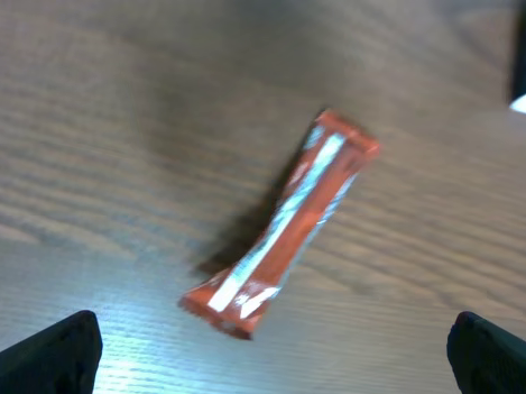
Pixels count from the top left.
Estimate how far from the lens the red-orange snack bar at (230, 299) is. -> 227 millimeters
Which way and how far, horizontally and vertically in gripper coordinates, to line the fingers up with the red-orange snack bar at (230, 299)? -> Left: 27 millimeters and down: 81 millimeters
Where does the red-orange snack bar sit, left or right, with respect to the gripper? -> Left
